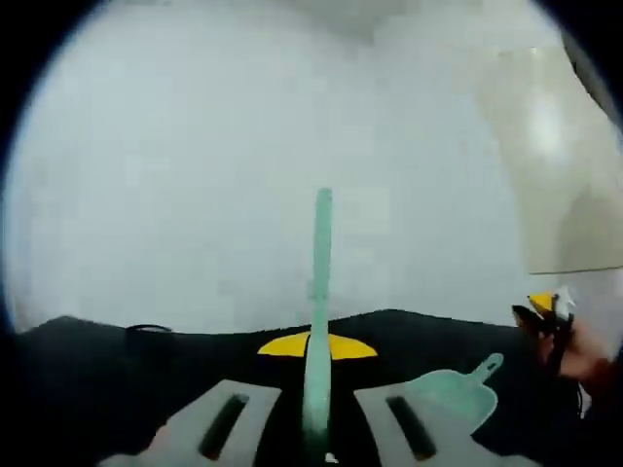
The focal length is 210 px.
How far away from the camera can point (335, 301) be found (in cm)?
65.2

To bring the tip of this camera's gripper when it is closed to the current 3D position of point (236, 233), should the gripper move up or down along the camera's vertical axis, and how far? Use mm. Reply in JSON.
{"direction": "up", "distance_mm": 67}

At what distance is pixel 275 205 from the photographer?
0.564 meters

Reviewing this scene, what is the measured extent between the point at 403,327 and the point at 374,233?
14.32 inches

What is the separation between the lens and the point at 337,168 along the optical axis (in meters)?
0.682

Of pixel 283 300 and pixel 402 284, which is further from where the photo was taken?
pixel 402 284

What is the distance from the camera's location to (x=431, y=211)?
64.0cm

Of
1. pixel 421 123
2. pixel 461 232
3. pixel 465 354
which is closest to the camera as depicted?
pixel 465 354

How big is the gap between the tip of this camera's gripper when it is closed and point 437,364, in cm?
33.8

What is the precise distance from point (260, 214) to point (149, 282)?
355 millimetres

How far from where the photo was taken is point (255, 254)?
1.731ft

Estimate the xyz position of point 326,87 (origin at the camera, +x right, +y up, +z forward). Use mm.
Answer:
(36, 633, 681)

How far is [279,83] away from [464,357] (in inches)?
37.51

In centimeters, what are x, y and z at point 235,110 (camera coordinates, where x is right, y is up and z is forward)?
(-25.0, 39.0, 49.4)

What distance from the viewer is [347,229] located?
27.16 inches

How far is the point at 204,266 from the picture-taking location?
455mm

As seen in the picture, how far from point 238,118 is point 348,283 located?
25.13 inches

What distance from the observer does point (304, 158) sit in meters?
0.616

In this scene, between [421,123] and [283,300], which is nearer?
[283,300]

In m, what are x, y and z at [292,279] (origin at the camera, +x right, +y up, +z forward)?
(-0.073, -0.115, 0.580)

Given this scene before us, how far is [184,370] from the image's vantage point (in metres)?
0.243

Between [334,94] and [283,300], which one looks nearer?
[283,300]

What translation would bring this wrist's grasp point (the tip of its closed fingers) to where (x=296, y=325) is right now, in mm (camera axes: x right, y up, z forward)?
(-62, -207, 452)

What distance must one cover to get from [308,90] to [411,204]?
0.591 meters

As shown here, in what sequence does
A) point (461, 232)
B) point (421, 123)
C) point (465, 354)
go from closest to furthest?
point (465, 354) < point (461, 232) < point (421, 123)

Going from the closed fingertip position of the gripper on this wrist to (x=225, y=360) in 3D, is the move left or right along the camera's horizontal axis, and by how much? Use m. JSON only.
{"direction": "left", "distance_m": 0.176}

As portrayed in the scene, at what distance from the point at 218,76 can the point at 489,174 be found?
91.4 cm
